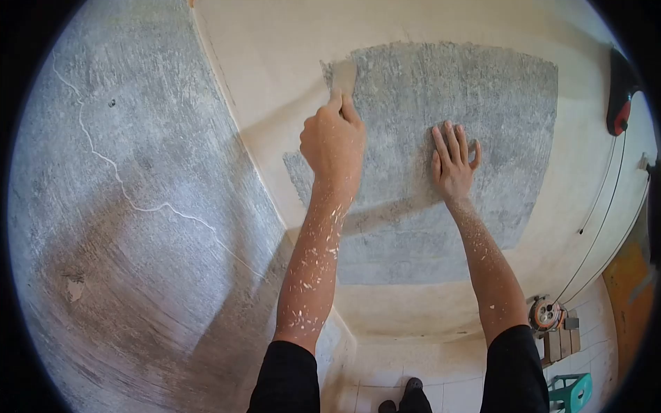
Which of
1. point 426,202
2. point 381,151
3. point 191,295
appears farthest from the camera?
point 426,202

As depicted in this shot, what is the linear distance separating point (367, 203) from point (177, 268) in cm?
42.6

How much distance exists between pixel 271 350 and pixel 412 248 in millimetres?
468

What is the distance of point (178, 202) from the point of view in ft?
0.967

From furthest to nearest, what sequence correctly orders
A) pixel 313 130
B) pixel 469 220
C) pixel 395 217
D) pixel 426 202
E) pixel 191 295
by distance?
pixel 395 217, pixel 426 202, pixel 469 220, pixel 191 295, pixel 313 130

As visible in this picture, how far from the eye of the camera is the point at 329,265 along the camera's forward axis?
27.0 cm

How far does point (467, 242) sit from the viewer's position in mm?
334

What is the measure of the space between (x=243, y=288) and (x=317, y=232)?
0.297 m

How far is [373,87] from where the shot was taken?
0.331 meters

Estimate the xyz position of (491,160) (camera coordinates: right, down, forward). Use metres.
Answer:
(0.340, -0.101, 0.353)

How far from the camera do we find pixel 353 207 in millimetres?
525

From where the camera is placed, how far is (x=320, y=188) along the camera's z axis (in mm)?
255

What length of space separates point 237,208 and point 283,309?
257 mm

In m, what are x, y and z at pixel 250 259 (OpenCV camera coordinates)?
(-0.189, 0.123, 0.469)

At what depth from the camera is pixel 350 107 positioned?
272 mm

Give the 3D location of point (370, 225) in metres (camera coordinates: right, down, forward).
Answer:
(0.103, 0.049, 0.553)

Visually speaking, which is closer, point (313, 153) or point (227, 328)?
point (313, 153)

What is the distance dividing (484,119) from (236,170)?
520 mm

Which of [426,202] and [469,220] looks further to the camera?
[426,202]

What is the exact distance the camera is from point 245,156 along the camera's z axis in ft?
1.519

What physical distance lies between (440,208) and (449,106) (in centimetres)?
24.4

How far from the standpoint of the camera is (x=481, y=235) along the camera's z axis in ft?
1.013

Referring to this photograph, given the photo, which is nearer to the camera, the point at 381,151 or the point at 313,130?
the point at 313,130
